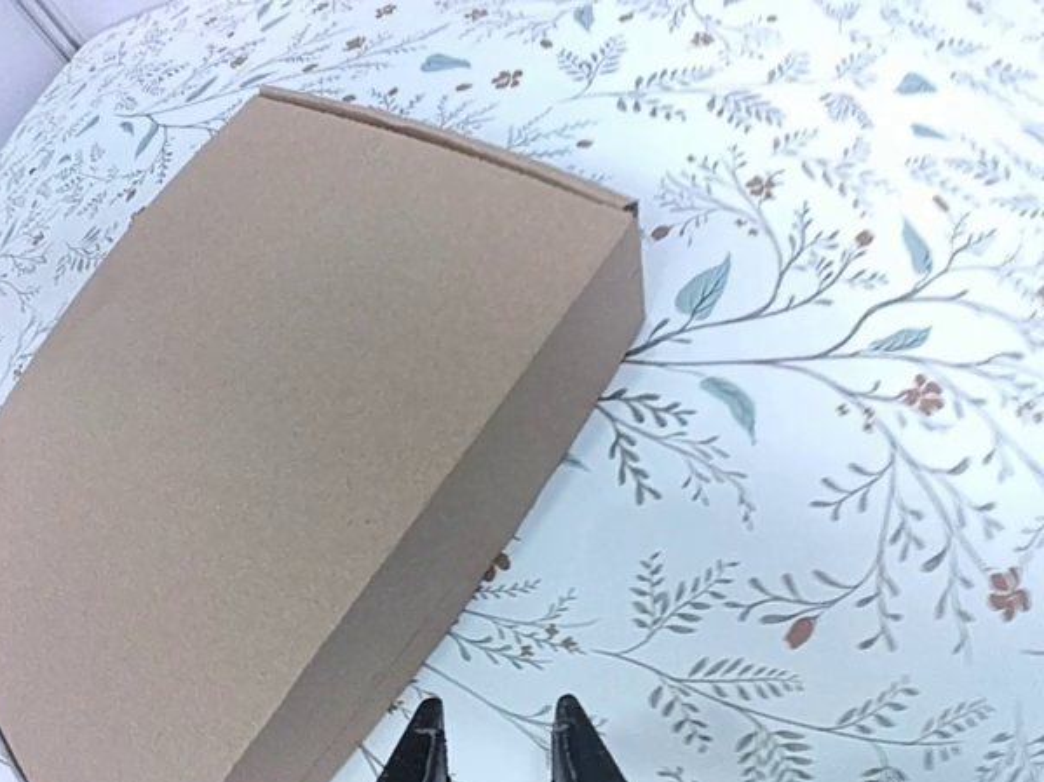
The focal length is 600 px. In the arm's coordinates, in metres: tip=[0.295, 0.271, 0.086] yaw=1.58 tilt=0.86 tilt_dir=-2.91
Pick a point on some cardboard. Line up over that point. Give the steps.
Cardboard: at (271, 448)
Where the gripper would land: (561, 690)
Offset right in the picture: about -0.063 m
Offset up in the picture: about 0.064 m
Picture right, in the arm's axes = (cos(yaw), sin(yaw)) = (cos(1.58), sin(1.58)) = (-0.009, 1.000)
Picture up, in the arm's axes = (-sin(yaw), cos(yaw)) = (-1.000, -0.009)
Move = offset right * picture right + offset up * picture up = -0.063 * (-0.009, 1.000) + 0.064 * (-1.000, -0.009) = (-0.063, -0.064) m
Goal = tip + move = (0.295, 0.271) + (-0.063, -0.064) = (0.232, 0.207) m
Distance to move = sqrt((-0.063)^2 + (-0.064)^2) = 0.090 m
Lined up before the move (within 0.02 m)? 0.090 >= 0.02, so no
